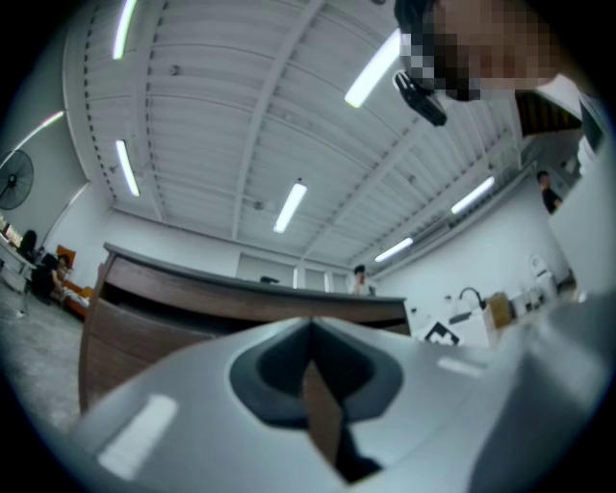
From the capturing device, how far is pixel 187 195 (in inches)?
90.80

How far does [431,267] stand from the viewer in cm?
345.9

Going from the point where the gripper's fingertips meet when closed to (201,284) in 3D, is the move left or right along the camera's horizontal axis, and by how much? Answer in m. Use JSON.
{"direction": "left", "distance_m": 0.179}

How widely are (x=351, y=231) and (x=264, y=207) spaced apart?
214.0 cm

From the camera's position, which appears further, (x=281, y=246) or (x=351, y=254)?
(x=351, y=254)

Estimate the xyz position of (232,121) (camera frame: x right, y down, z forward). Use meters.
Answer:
(-1.013, -1.659, 1.421)

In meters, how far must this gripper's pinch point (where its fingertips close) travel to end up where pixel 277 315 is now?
0.153

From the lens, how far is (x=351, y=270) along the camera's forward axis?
4.804m

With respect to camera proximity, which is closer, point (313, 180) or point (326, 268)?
point (313, 180)

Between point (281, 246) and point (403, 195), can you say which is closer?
point (403, 195)

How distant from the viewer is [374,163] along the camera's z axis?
1994 mm

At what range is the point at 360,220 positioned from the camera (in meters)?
3.102

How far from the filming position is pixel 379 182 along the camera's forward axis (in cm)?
229.3

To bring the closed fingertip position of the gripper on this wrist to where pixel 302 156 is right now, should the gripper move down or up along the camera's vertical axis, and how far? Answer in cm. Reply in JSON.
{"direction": "up", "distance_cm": 139.4}

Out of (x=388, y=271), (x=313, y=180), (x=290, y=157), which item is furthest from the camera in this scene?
(x=388, y=271)

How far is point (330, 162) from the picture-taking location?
201.4cm

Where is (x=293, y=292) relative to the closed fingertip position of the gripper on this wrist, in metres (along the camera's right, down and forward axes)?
(-0.037, 0.030, 0.148)

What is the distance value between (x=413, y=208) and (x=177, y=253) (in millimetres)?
5322

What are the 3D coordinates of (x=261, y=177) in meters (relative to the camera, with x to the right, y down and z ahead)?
(-0.790, -1.149, 2.196)

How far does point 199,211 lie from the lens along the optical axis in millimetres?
2679

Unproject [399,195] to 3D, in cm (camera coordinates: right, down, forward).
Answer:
(180.9, -101.6, 251.3)

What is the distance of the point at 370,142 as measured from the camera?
173.2 cm

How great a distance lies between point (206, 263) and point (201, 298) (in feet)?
11.136

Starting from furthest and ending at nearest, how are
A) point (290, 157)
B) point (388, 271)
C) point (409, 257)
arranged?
point (388, 271) → point (409, 257) → point (290, 157)

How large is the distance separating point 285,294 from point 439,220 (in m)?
4.010

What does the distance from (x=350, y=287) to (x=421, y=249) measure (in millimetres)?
2403

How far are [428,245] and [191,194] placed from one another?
579.1 cm
